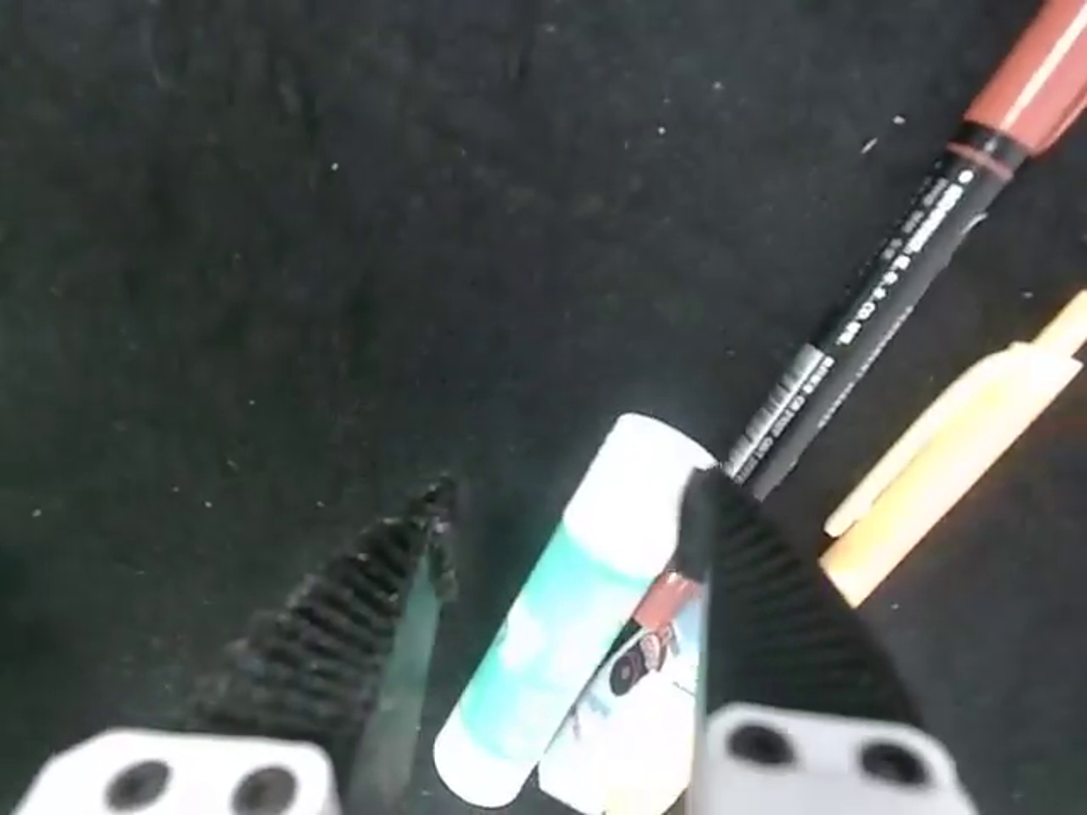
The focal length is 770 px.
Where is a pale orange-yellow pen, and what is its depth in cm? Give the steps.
Position in the image: (951, 450)
Edges: (928, 409), (990, 467)
Apparent span = √((990 − 928)² + (467 − 409)²) = 85 px
Actual span ≈ 1.5 cm
Distance = focal length × actual span ÷ apparent span = 770 × 1.5 ÷ 85 = 13.6 cm
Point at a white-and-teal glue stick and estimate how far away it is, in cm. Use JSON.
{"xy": [561, 646], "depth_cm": 14.0}
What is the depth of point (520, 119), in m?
0.121
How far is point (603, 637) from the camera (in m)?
0.141
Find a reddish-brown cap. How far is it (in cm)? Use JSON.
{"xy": [1033, 82], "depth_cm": 11.2}
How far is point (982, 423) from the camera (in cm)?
13.4
